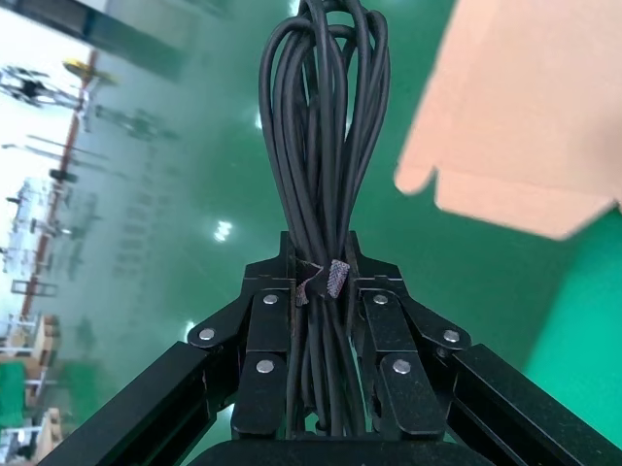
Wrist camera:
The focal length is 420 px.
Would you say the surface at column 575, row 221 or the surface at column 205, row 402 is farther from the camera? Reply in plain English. In this photo, of the surface at column 575, row 221 and the surface at column 205, row 402, the more distant one is the surface at column 575, row 221.
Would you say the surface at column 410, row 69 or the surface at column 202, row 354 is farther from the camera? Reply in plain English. In this photo, of the surface at column 410, row 69 and the surface at column 202, row 354, the more distant one is the surface at column 410, row 69.
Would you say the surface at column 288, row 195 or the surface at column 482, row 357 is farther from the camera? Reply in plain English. In this photo, of the surface at column 288, row 195 and the surface at column 482, row 357, the more distant one is the surface at column 288, row 195.
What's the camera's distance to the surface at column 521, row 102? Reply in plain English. In this image, the depth of the surface at column 521, row 102 is roughly 44.0 centimeters.
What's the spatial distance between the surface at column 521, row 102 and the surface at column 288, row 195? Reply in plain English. The direct distance between the surface at column 521, row 102 and the surface at column 288, row 195 works out to 38.8 centimeters.
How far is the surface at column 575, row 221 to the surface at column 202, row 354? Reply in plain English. distance from the surface at column 575, row 221 to the surface at column 202, row 354 is roughly 40.6 centimeters
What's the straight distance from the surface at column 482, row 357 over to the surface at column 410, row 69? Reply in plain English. The surface at column 482, row 357 and the surface at column 410, row 69 are 56.0 centimeters apart.
